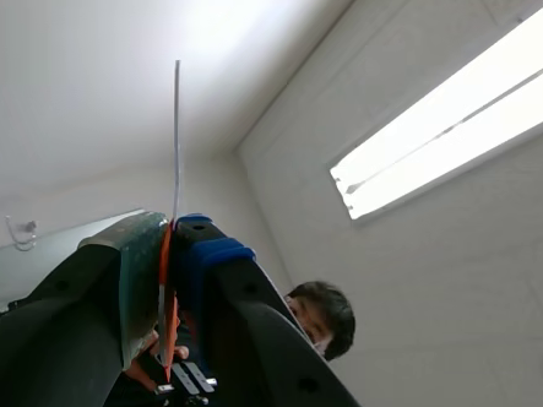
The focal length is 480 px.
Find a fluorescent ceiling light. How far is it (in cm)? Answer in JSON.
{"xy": [542, 69], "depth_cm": 122.6}
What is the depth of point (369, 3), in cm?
165.8
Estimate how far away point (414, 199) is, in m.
1.771
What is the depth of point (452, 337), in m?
1.823
